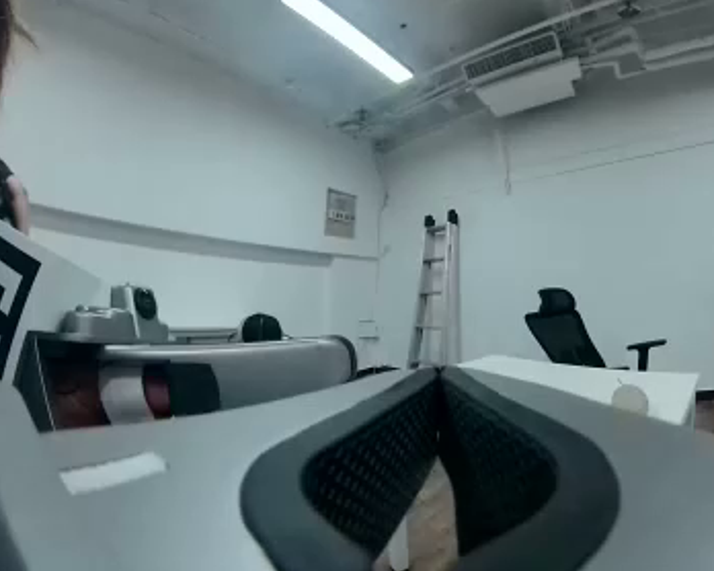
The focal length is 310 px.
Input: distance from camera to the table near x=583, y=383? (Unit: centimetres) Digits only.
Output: 71.9
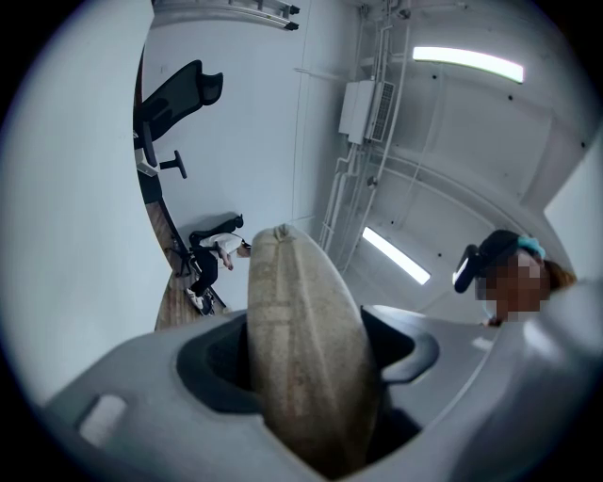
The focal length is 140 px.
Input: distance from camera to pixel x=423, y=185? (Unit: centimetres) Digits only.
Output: 161.4
